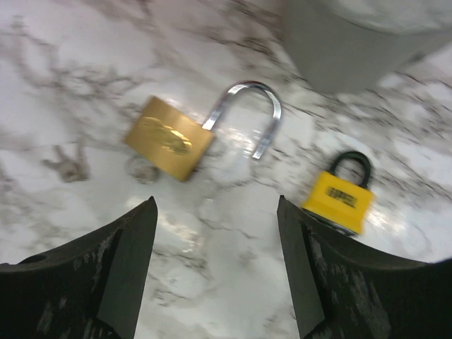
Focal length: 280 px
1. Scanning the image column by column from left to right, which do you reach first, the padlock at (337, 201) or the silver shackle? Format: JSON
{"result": "the silver shackle"}
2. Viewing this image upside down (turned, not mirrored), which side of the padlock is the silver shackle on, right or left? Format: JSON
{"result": "right"}
